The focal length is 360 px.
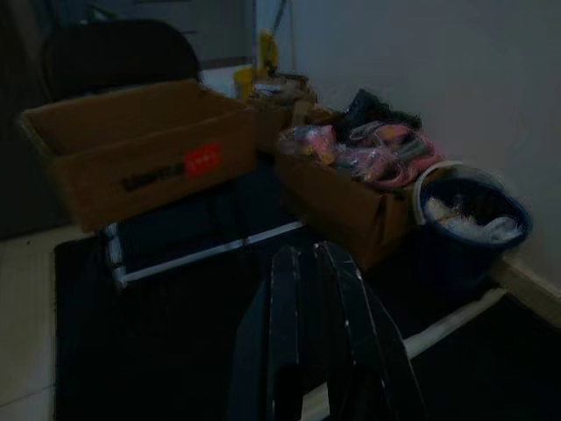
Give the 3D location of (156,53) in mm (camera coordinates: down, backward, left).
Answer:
(-441, -1006, 360)

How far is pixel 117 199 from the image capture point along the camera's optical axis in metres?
0.747

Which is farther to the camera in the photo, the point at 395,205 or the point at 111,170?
the point at 395,205

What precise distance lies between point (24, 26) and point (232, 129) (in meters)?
0.734

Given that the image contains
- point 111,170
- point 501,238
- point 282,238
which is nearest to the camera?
point 111,170

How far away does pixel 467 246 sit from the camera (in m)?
0.895

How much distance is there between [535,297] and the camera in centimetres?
103.0

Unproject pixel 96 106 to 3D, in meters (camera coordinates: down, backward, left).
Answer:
(-0.265, -0.914, 0.481)

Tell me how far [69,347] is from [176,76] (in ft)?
2.636

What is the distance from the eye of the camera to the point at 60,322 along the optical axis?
3.292 feet

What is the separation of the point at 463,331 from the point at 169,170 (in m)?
0.872

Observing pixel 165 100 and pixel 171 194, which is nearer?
pixel 171 194

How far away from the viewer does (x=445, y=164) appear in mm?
1052

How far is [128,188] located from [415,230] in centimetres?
84.7

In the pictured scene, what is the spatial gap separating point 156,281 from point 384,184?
30.02 inches

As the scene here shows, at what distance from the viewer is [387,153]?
107.6 centimetres

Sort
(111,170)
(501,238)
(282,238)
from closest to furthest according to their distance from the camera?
1. (111,170)
2. (501,238)
3. (282,238)

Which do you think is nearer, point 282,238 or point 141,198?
point 141,198

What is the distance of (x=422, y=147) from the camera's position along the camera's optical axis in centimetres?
107.5

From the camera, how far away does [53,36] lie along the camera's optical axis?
2.980ft

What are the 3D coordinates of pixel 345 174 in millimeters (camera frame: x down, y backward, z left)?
(-107, -1079, -188)

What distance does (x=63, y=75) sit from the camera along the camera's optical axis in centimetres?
92.9

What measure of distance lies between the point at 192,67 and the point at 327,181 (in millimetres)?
526
